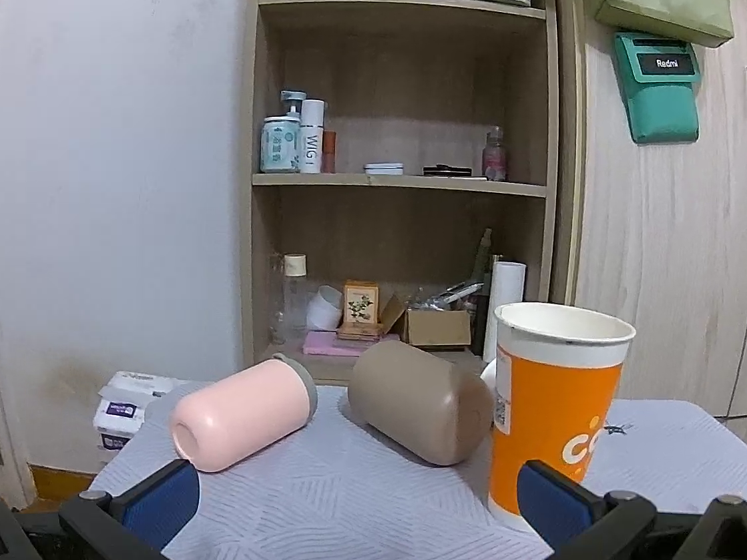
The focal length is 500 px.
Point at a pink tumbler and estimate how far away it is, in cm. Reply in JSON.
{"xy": [218, 425], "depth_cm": 33.7}
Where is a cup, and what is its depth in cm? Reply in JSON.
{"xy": [326, 304], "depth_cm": 97.6}
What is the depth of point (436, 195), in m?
0.992
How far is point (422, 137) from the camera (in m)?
0.955
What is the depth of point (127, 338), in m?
1.206
